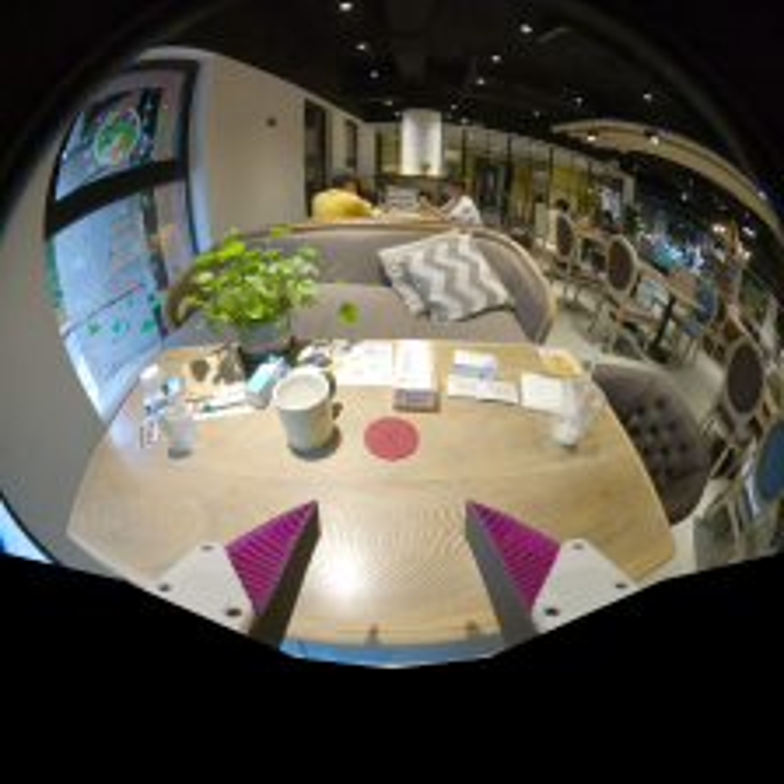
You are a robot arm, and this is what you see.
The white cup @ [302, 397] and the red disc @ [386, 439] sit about 15.2 cm from each other.
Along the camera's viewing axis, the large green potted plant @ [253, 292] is 52.0 cm out.
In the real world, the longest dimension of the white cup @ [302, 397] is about 12.6 cm.
